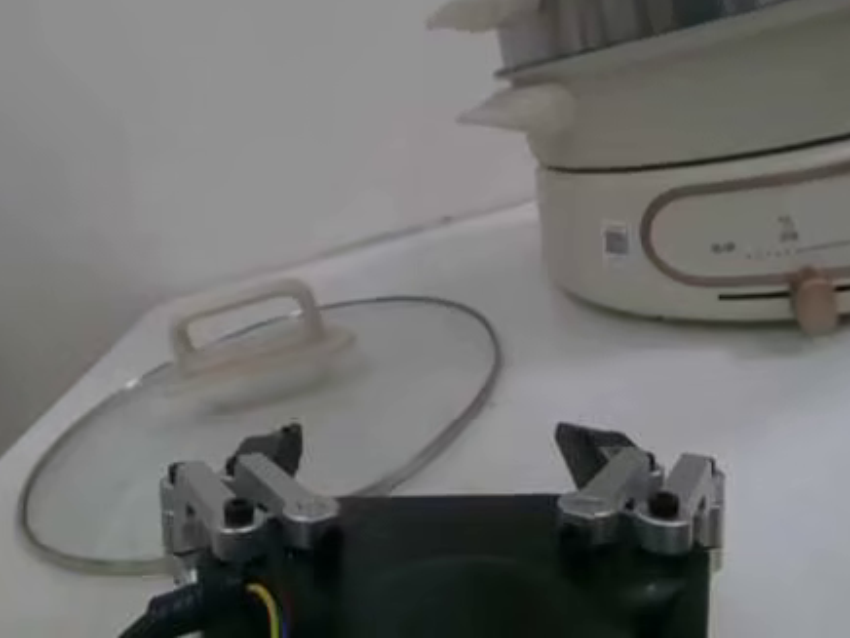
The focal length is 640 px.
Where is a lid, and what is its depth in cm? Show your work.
Position in the image: (373, 369)
Edge pixels: (22, 497), (492, 330)
Apparent size = √((492 - 22)² + (497 - 330)²) = 499 px
Actual size ≈ 29.2 cm
Depth = focal length × actual size / apparent size = 640 × 29.2 / 499 = 37.5 cm
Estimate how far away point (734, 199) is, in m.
0.292
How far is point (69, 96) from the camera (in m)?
0.679
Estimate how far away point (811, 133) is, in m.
0.270
